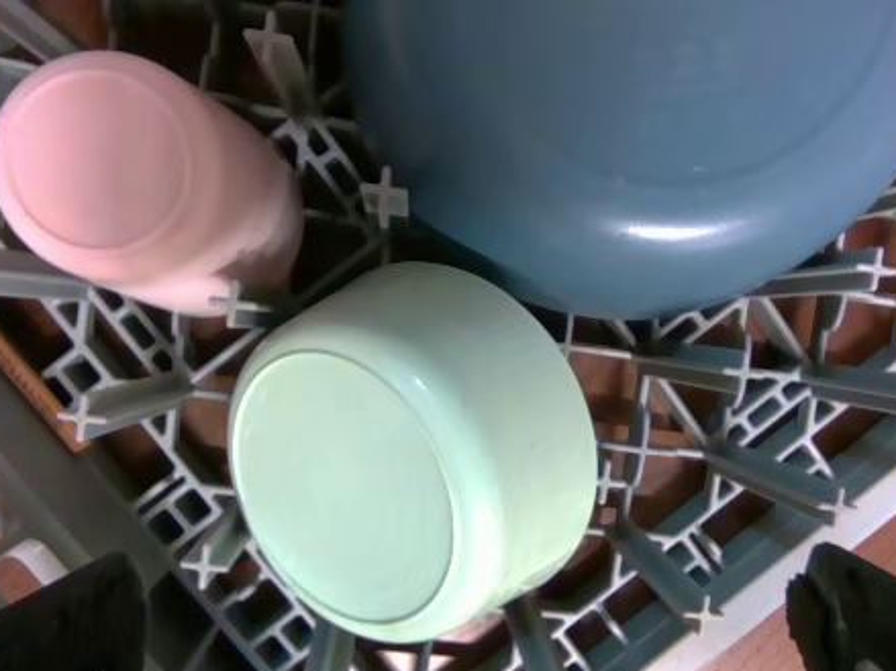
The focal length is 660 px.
1. For my lab report, what is the width of the mint-green bowl, in mm? No need to be exact.
About 109mm.
2. Find the depth of the pink cup. (in mm) No need to be exact.
About 162mm.
3. I want to know how far the dark-blue dish is from the camera. (in mm) No need to be exact.
About 185mm.
